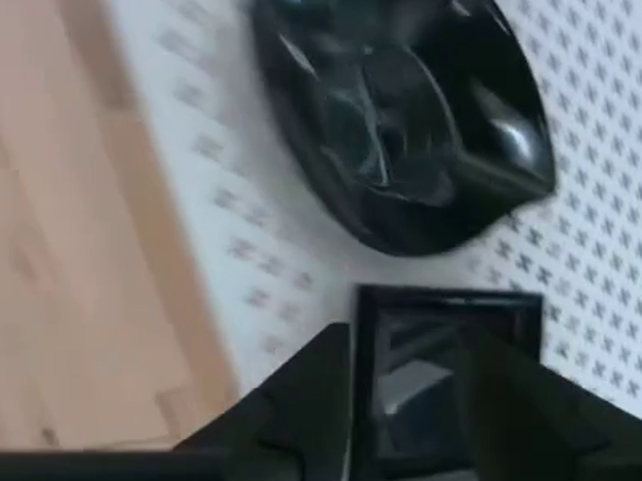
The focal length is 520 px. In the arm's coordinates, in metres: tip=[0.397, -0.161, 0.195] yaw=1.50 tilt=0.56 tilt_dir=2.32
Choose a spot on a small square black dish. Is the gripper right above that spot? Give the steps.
Small square black dish: pixel (410, 467)
Going straight down, the gripper lands at: (306, 321)
Error right in the picture ≈ 0.026 m
Error up in the picture ≈ -0.043 m
Picture right, in the arm's axes = (cos(yaw), sin(yaw)) = (cos(1.50), sin(1.50)) = (0.071, 0.997)
Picture up, in the arm's axes = (-sin(yaw), cos(yaw)) = (-0.997, 0.071)
Move = error right × picture right + error up × picture up = 0.026 × (0.071, 0.997) + (-0.043) × (-0.997, 0.071) = (0.045, 0.023) m
Goal = tip + move = (0.397, -0.161) + (0.045, 0.023) = (0.442, -0.138) m
Distance to move = √(0.045² + 0.023²) = 0.051 m
Lined up (within 0.02 m)? 0.051 ≥ 0.02, so no
